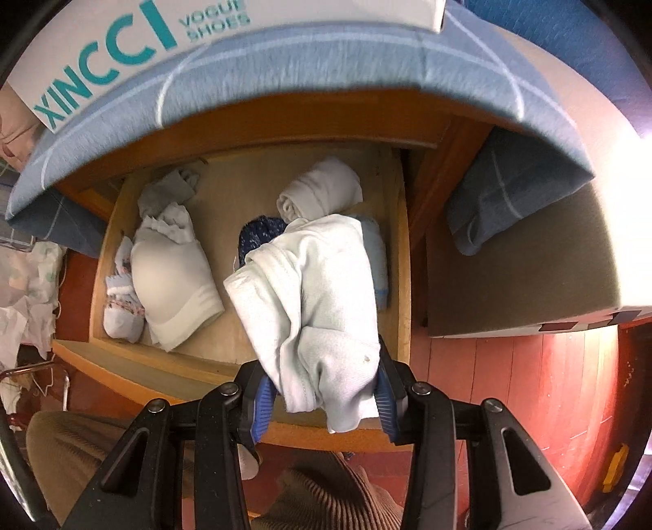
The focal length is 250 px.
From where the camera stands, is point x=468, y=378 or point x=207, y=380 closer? point x=207, y=380
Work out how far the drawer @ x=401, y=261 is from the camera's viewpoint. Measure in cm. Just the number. 20
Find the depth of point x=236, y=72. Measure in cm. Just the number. 6
